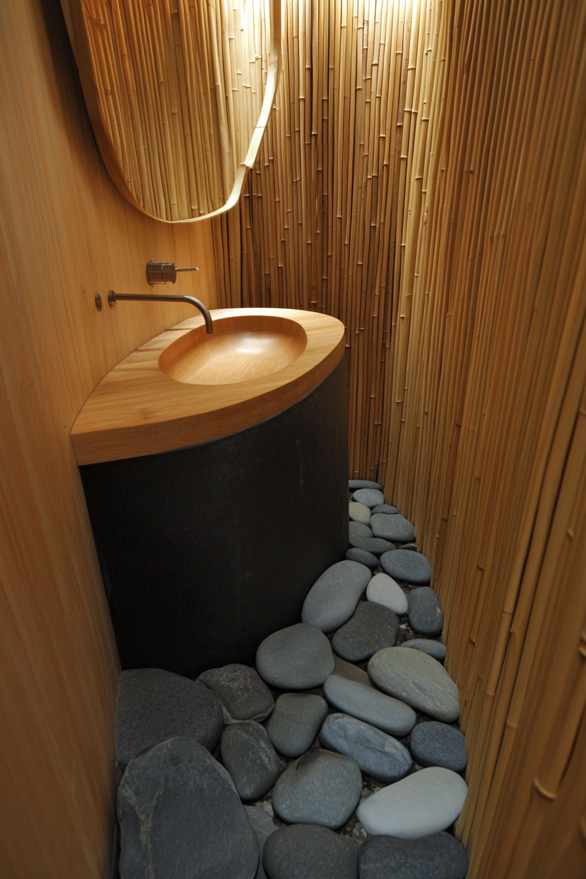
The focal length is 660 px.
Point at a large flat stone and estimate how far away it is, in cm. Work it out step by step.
Pixel: (414, 804)
Opposite edges: (360, 823), (466, 787)
Span in pixels = √((466 - 360)² + (823 - 787)²) = 112 px
True span ≈ 21.8 cm
Depth = focal length × true span / span in pixels = 660 × 21.8 / 112 = 128.5 cm
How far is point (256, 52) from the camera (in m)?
2.134
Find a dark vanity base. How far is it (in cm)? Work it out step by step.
Pixel: (222, 534)
Opposite edges: (117, 635), (346, 416)
Span in pixels = √((346 - 117)² + (635 - 416)²) = 317 px
True span ≈ 70.3 cm
Depth = focal length × true span / span in pixels = 660 × 70.3 / 317 = 146.4 cm
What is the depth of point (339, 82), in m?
2.110
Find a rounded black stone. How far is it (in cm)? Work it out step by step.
Pixel: (163, 712)
Opposite edges: (116, 715), (220, 707)
Span in pixels = √((220 - 116)² + (715 - 707)²) = 104 px
True span ≈ 21.9 cm
Depth = focal length × true span / span in pixels = 660 × 21.9 / 104 = 139.0 cm
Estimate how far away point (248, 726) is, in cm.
143.1
